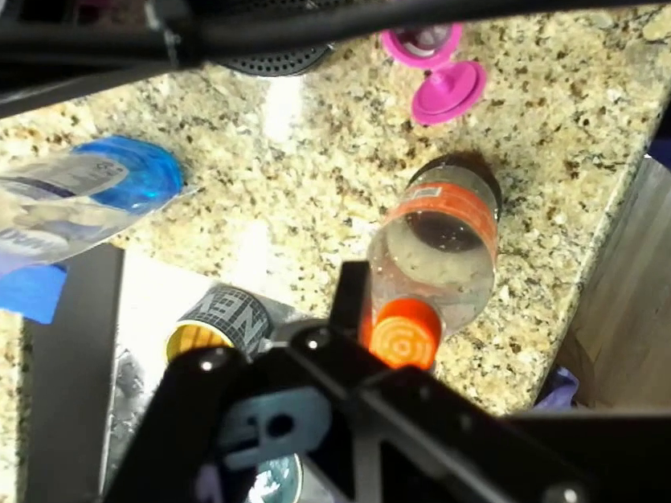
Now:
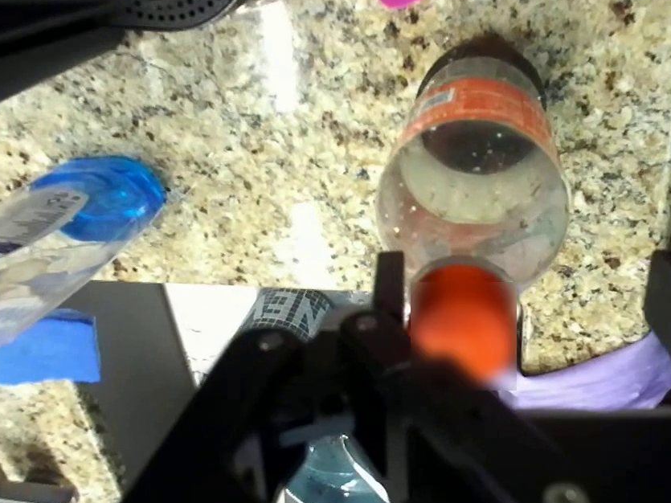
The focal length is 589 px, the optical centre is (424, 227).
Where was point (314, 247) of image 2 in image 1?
[288, 266]
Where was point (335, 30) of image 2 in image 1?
[366, 112]
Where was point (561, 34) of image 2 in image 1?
[525, 170]
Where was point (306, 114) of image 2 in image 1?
[321, 163]
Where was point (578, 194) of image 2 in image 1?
[504, 287]
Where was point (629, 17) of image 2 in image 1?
[575, 174]
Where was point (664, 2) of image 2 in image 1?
[600, 172]
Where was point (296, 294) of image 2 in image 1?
[243, 301]
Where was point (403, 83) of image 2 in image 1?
[402, 165]
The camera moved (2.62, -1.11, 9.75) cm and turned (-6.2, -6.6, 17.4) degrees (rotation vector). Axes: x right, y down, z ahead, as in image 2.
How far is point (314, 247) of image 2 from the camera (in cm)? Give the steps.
In image 1: (288, 266)
Lens distortion: small
Corrected for the turn = (288, 266) rotated by (6.2, 6.6, -17.4) degrees = (365, 231)
Parallax in x = 365 - 314 = 51 px
Pixels from centre = 365 - 424 = -59 px
Depth = (focal length · move right - pixels from centre · move ahead) / parallax = (589 · 2.62 - (-59) · 9.75) / 51 = (1543.18 - (-575.25)) / 51 = 2118.43 / 51 = 41.5 cm
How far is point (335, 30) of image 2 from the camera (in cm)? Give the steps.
In image 1: (366, 112)
Lens distortion: small
Corrected for the turn = (366, 112) rotated by (6.2, 6.6, -17.4) degrees = (390, 59)
Parallax in x = 390 - 335 = 55 px
Pixels from centre = 390 - 424 = -34 px
Depth = (focal length · move right - pixels from centre · move ahead) / parallax = (589 · 2.62 - (-34) · 9.75) / 55 = (1543.18 - (-331.5)) / 55 = 1874.68 / 55 = 34.1 cm
